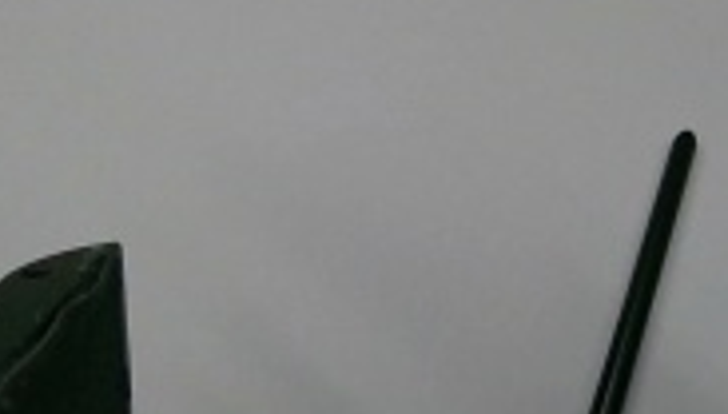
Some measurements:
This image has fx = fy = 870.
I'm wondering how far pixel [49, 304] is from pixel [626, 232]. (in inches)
Approximately 6 in.
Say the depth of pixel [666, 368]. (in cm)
Approximately 17 cm.
